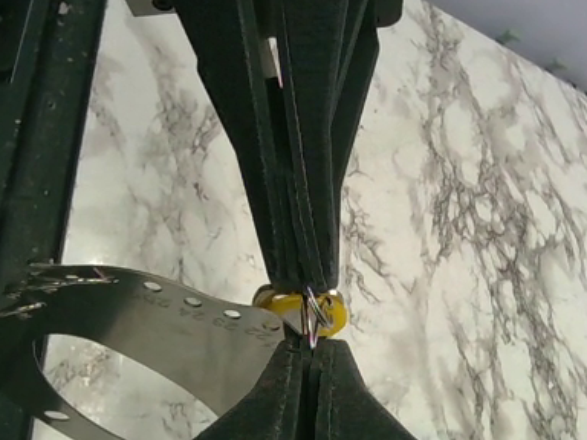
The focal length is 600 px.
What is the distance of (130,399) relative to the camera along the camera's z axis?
1.025ft

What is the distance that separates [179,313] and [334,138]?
0.200 feet

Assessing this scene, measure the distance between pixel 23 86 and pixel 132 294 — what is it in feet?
0.911

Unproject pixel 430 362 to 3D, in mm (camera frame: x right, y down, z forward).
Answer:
(101, 106, 430)

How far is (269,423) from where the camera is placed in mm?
88

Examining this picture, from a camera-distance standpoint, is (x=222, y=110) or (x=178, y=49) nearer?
(x=222, y=110)

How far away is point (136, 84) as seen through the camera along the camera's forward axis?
0.425 meters

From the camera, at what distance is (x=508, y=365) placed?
0.471m

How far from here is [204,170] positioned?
41.6 centimetres

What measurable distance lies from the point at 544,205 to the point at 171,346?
0.563 m

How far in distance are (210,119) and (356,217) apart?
13.1cm

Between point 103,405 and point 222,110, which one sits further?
point 103,405

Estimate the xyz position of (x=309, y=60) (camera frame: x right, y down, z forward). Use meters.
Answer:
(0.003, -0.032, 0.126)

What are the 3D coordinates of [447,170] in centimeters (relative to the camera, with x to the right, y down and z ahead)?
(14.6, -4.7, 56.5)

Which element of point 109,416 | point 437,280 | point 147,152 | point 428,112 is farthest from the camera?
point 428,112

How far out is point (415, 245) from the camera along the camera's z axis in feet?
1.599

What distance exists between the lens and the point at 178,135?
420 mm

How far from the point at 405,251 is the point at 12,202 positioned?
11.03 inches

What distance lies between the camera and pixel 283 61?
0.127 m

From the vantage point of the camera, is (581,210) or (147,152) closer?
(147,152)

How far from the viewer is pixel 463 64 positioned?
0.687 m

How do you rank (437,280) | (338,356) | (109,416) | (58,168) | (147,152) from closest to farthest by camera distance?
(338,356), (109,416), (58,168), (147,152), (437,280)

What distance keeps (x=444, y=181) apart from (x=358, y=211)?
122 millimetres
